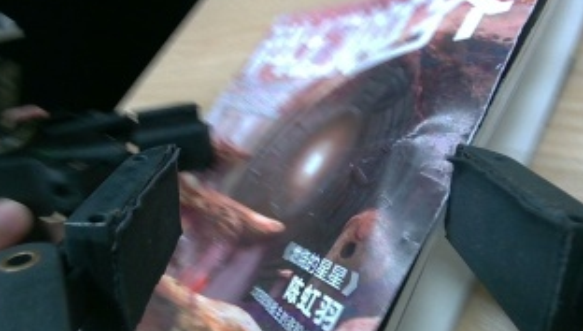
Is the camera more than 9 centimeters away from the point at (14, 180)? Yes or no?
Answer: yes
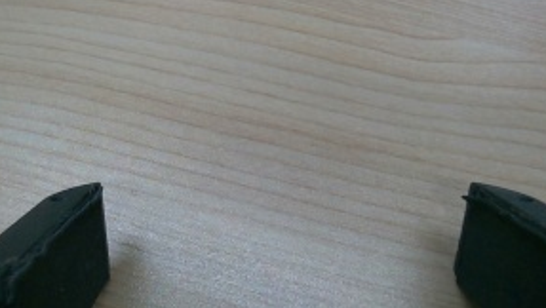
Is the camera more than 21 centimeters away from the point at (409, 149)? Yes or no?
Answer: no
